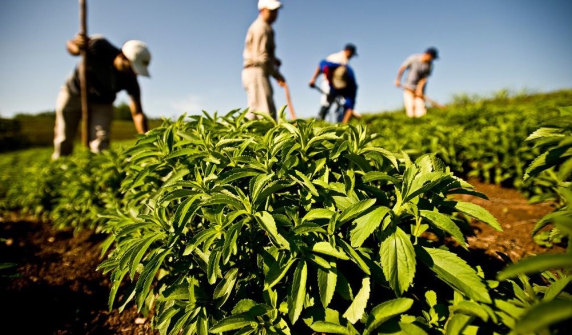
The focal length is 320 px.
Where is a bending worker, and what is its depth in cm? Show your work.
Pixel: (99, 91)
Edge pixels: (56, 158), (131, 40)
Size in pixels = √((131 − 56)² + (158 − 40)²) = 140 px
True size ≈ 107.3 cm
Distance = focal length × true size / size in pixels = 320 × 107.3 / 140 = 245.3 cm
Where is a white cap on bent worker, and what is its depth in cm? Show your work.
Pixel: (137, 56)
Edge pixels: (130, 40), (147, 76)
Size in pixels = √((147 − 130)² + (76 − 40)²) = 40 px
True size ≈ 29.2 cm
Distance = focal length × true size / size in pixels = 320 × 29.2 / 40 = 233.6 cm
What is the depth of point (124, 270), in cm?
94.6
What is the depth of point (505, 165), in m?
1.851
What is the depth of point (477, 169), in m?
1.988
